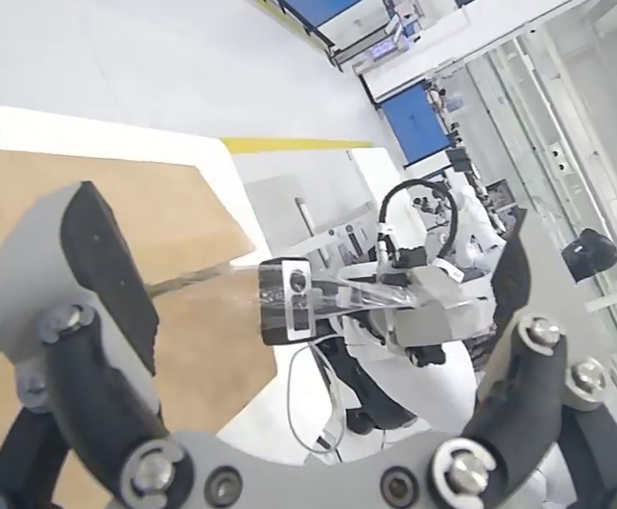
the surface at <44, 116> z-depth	0.5 meters
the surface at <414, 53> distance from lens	6.7 meters
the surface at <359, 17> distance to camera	5.1 meters
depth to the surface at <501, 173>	8.8 meters
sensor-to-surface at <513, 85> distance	8.2 meters
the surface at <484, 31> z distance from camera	6.3 meters
